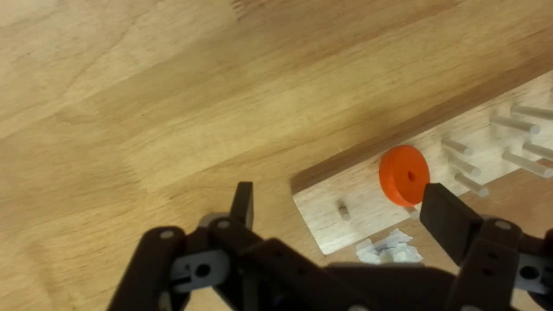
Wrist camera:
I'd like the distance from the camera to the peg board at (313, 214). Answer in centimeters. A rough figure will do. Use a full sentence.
The peg board at (313, 214) lies at roughly 22 centimetres from the camera.
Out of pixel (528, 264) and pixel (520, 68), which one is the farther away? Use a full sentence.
Between pixel (528, 264) and pixel (520, 68), the more distant from the lens is pixel (520, 68).
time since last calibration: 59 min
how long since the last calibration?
It's been 59 min.
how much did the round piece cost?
Can't tell its price from a photo.
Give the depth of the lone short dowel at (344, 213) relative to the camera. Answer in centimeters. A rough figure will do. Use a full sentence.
The lone short dowel at (344, 213) has a depth from the camera of 22 centimetres.
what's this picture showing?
A black gripper over a wooden surface, near a pegged wooden board with an orange-red disc on it.
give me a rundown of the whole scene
A light wooden board with upright pegs lies at an angle on a wood-grain surface, with an orange-red round piece on it. Black gripper fingers come in from the bottom edge. There's a crumpled whitish scrap by the near side of the board.
